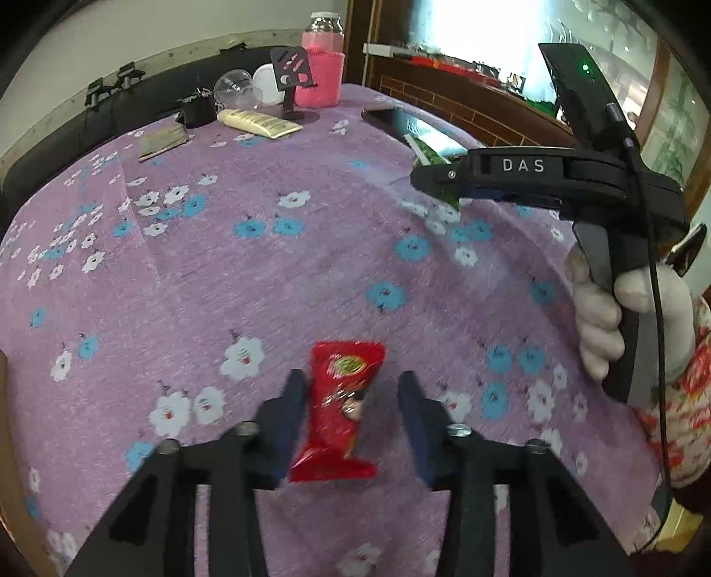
How far into the scene is the spot at pixel [511, 286], counting from the camera in millimeters? No need to be exact. 173
What is the depth value of the spot at pixel [296, 110] in millimeters? No need to be exact. 359
How much further away from here is the spot at pixel [173, 253] than the spot at pixel [263, 452] in millimeters? No need to be exact. 98
how far away is the spot at pixel [252, 179] from the camera in this shot
(in millimeters) No need to be exact. 220
Determine whether the spot at pixel [244, 331] is positioned farther from the camera than the spot at pixel [300, 127]. (Y/N) N
